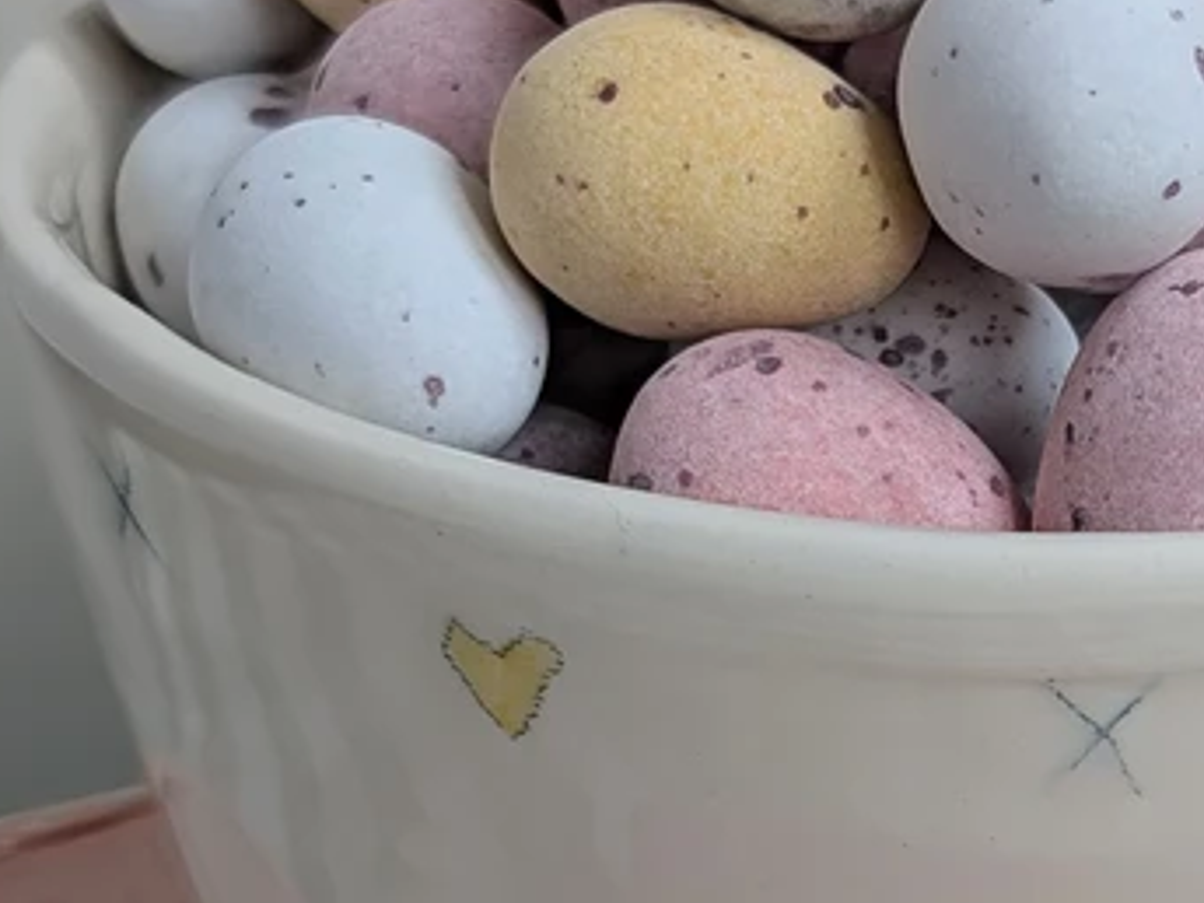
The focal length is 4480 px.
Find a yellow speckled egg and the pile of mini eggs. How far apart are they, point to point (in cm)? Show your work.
Yellow speckled egg: pixel (701, 176), depth ≈ 23.7 cm
Pile of mini eggs: pixel (1055, 57), depth ≈ 23.1 cm
Offset across the image ≈ 1.9 cm
Depth offset = 23.7 − 23.1 = 0.6 cm
Total distance = √(offset across the image² + depth offset²) = √(1.9² + 0.6²) = 2.0 cm
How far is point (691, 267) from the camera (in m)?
0.24
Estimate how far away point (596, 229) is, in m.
0.24
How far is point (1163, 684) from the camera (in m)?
0.23
